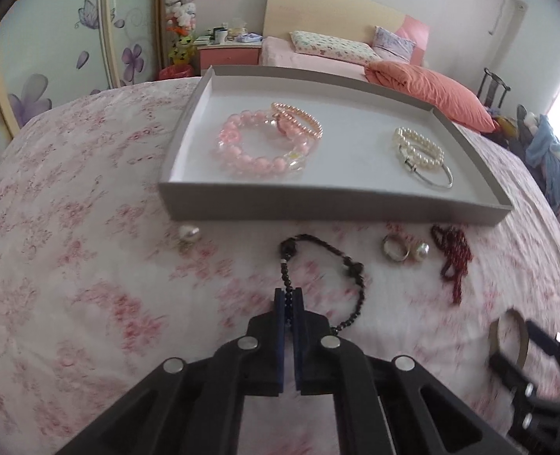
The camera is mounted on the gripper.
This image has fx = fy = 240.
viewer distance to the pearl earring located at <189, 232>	13 cm
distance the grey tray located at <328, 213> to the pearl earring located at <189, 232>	9 cm
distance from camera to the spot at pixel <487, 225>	19 cm
